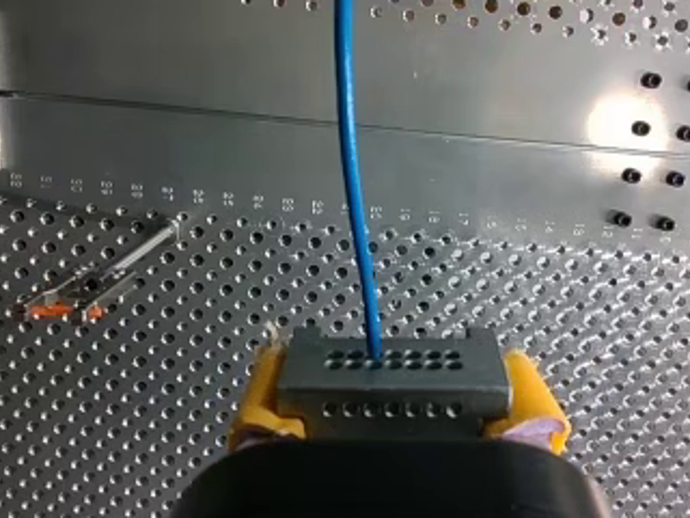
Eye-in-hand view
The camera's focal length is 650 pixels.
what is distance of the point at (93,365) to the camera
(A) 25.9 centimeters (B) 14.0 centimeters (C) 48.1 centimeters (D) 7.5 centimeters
(C)

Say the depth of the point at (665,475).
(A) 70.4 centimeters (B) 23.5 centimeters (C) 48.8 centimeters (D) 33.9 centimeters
(C)

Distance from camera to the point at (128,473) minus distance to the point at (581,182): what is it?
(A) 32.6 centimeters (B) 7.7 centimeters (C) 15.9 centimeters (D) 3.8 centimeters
(B)

